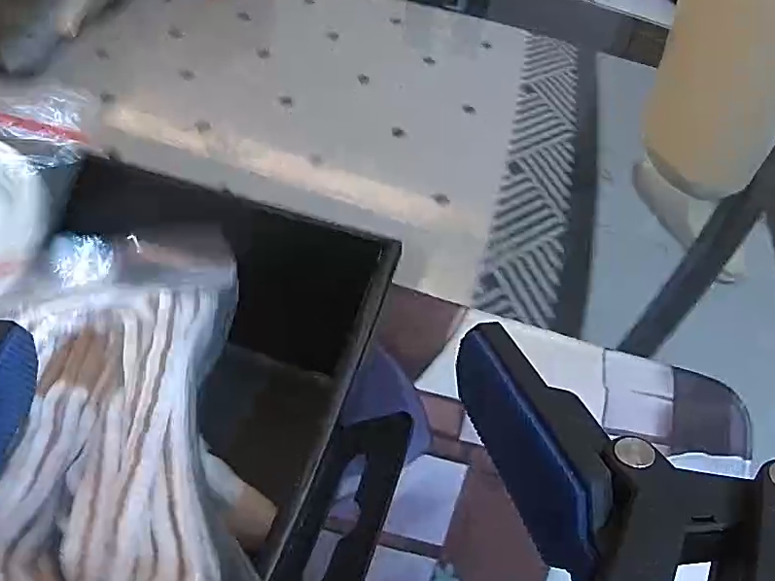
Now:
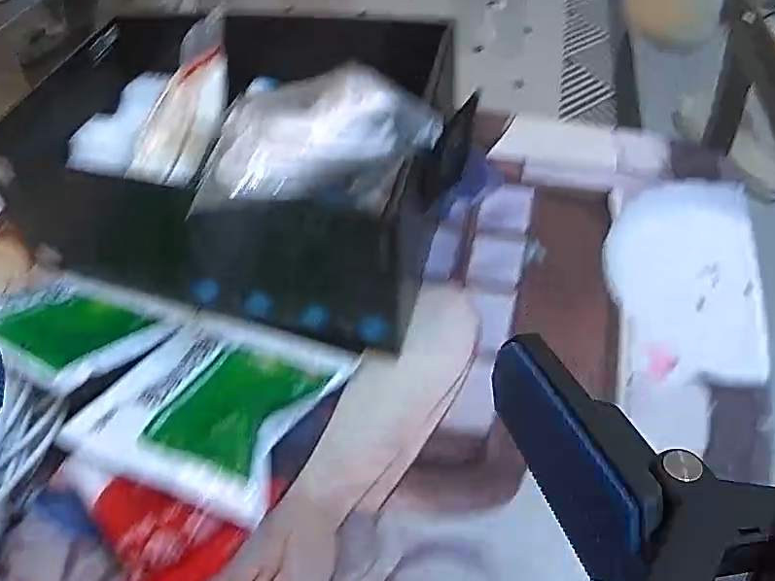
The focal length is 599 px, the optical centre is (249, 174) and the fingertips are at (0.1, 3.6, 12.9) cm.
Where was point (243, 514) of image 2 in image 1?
out of view
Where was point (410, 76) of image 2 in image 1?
[313, 297]
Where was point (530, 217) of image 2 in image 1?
[453, 521]
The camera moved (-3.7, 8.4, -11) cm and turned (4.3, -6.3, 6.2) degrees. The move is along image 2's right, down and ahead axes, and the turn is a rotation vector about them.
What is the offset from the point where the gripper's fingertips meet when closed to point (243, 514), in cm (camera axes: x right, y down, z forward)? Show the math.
Same point in image 1: out of view, so can't triangulate
Estimated depth ~ 14.5 cm
Right of the camera ~ -0.2 cm
Down from the camera ~ 9.4 cm
Offset = (right, down, depth) - fingertips = (-0.2, 9.4, 14.5) - (0.1, 3.6, 12.9) = (-0.3, 5.8, 1.6) cm
Would closing now pinch that exact spot? no
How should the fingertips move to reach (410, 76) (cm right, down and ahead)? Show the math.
Same point in image 1: (313, 297)
Lens distortion: small
Without the rotation = (313, 297) rotated by (-4.3, 6.3, -6.2) degrees = (398, 336)
Shift in y = 336 - 76 = 260 px
Pixels from centre = 336 - 174 = 162 px
Depth = (focal length * move down - pixels from centre * move ahead) / shift = (599 * 8.4 - 162 * (-11)) / 260 = (5031.6 - (-1782)) / 260 = 6813.6 / 260 = 26.2 cm
Right of the camera ~ 7.3 cm
Down from the camera ~ -4.4 cm
Offset = (right, down, depth) - fingertips = (7.3, -4.4, 26.2) - (0.1, 3.6, 12.9) = (7.2, -8.0, 13.3) cm
Would closing now pinch that exact spot? no
